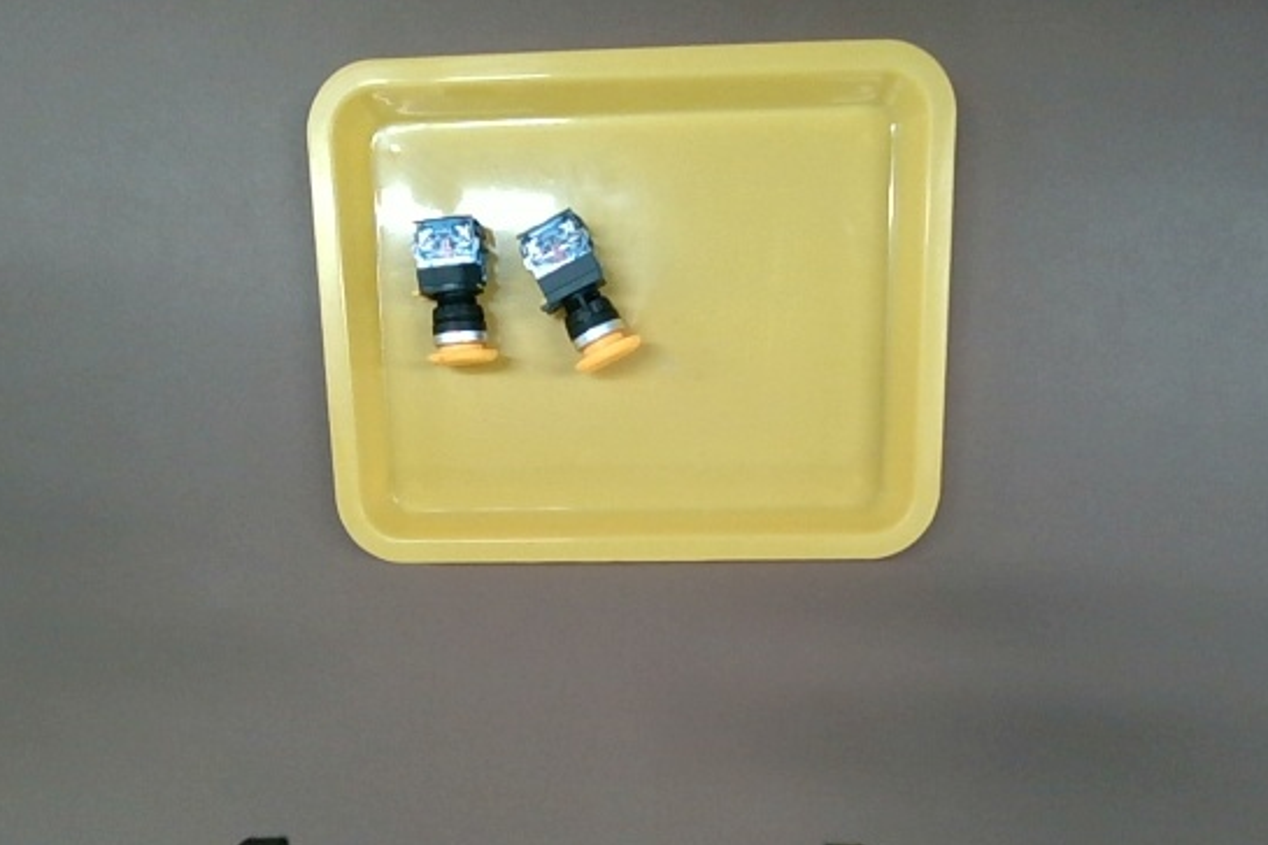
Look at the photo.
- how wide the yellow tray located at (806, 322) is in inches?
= 13.2
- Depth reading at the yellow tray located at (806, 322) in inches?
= 19.7
